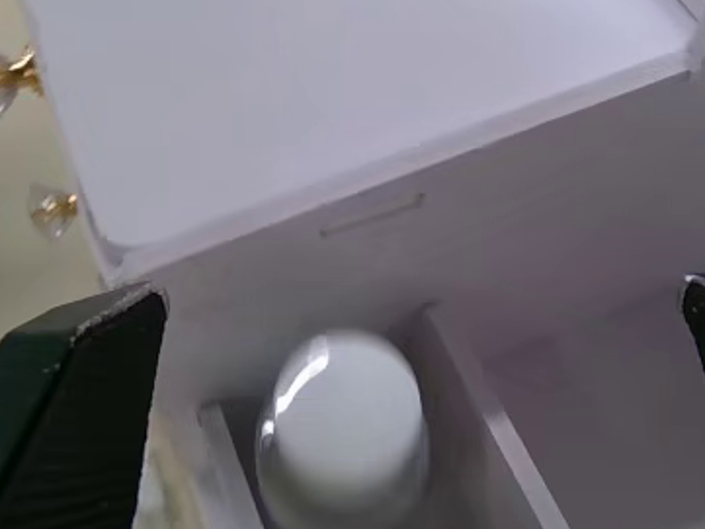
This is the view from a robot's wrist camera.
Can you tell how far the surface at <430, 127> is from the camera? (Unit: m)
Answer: The camera is 0.133 m from the surface at <430, 127>.
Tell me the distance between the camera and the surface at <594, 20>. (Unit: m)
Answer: The camera is 0.149 m from the surface at <594, 20>.
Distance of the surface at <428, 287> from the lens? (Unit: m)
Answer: It's roughly 0.161 m from the lens.
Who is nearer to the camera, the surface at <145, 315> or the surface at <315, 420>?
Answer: The surface at <145, 315> is in front.
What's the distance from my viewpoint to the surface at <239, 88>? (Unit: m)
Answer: About 0.136 m from the camera.
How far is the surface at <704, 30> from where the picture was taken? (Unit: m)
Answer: Roughly 0.130 m from the viewpoint.
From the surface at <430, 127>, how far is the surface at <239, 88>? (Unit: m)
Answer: About 0.035 m apart.
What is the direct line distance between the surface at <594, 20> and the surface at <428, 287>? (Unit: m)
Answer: They're about 0.063 m apart.
